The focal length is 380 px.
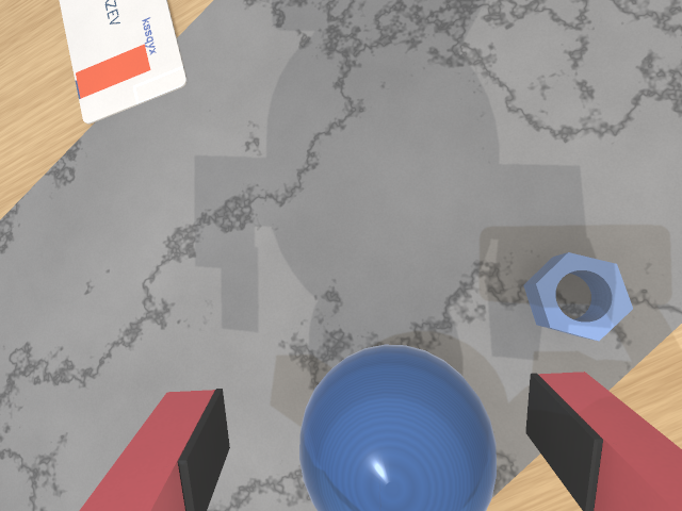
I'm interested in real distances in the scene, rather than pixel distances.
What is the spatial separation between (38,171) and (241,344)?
132mm

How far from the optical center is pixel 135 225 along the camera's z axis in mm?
168

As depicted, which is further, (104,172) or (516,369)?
(104,172)

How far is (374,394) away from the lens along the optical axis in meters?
0.095

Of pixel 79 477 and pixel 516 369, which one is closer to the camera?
pixel 516 369

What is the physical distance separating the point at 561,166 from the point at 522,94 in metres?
0.032

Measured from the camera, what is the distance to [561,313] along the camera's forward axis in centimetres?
12.3

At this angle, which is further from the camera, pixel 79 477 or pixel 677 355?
pixel 79 477

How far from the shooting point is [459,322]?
0.463ft

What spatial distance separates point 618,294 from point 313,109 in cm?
13.1

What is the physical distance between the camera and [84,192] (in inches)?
6.85

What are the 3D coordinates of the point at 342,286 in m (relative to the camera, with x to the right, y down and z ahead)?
(0.001, 0.012, 0.150)

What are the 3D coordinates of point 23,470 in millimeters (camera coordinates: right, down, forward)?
(-137, 93, 163)

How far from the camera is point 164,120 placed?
6.75 inches

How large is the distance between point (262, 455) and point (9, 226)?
159 millimetres

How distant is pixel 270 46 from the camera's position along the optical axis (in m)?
0.167

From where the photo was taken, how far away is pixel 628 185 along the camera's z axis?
0.137m
